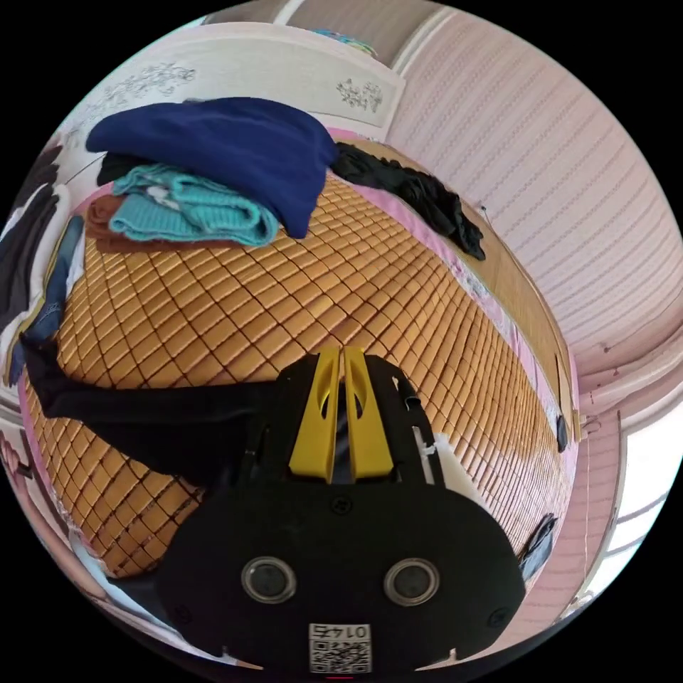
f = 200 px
1. Compare the loose black garment located at (419, 192) with the point at (378, 458): which one is closer to the camera?
the point at (378, 458)
2. Depth of the point at (403, 511) from the viewer?
4.1 cm
3. Depth ordering question: the point at (435, 230) in front of the point at (374, 524) relative to the camera? Answer yes or no.
no
4. In three-dimensional space, how far apart are the point at (378, 458) and the loose black garment located at (419, 192)?
59.4 cm
5. In this image, is the point at (323, 509) over 2 cm away from the camera? Answer yes or no.
yes
6. Compute the depth of the point at (401, 178) in camera coordinates.
40.8 cm
7. Estimate the distance from the camera to the point at (420, 198).
41.3 cm
